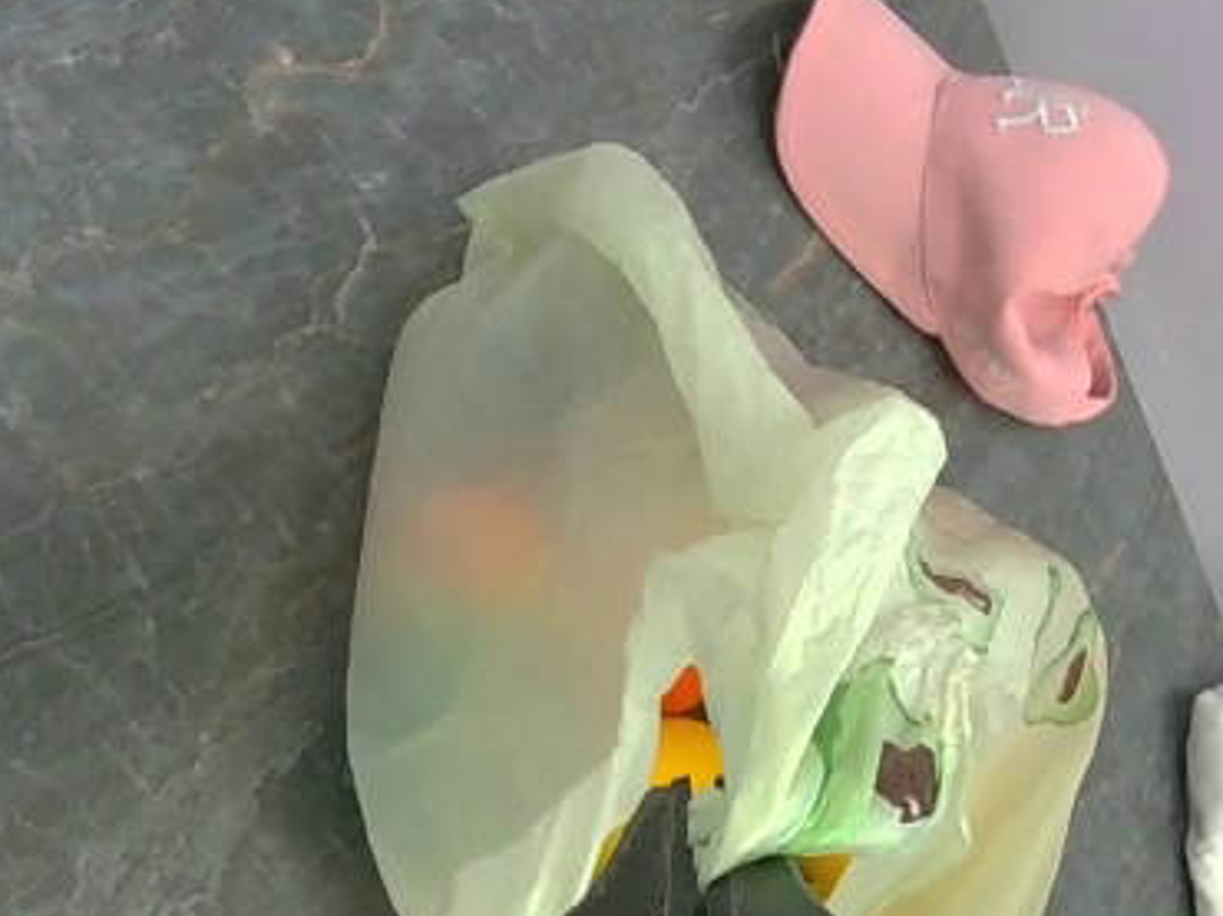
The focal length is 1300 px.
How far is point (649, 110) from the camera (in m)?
0.54
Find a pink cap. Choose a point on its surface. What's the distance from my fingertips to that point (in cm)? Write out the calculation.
Where the fingertips would meet: pixel (701, 808), depth ≈ 14.9 cm
Pink cap: pixel (996, 196), depth ≈ 59.0 cm
Ahead = object depth - fingertip depth = 59.0 - 14.9 = 44.1 cm
Right of the fingertips ≈ 13.0 cm
Down from the fingertips ≈ -22.4 cm
Distance = sqrt(ahead^2 + right^2 + down^2) = sqrt(44.1^2 + 13.0^2 + (-22.4)^2) = 51.1 cm
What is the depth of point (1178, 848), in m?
0.73
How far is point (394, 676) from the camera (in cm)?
36.9
